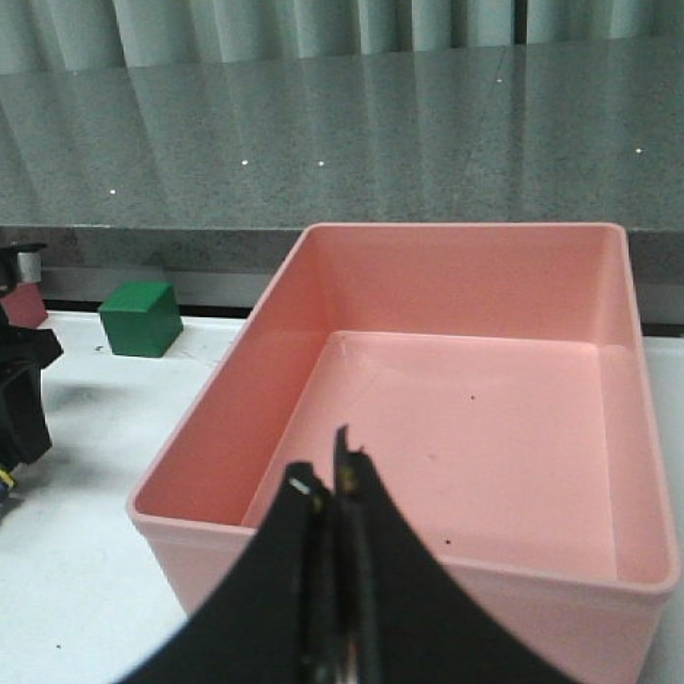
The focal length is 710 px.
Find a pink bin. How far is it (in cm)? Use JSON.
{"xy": [475, 350], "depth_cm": 57.6}
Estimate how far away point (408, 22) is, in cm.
112.8
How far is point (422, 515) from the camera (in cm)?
44.2
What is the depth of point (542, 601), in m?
0.291
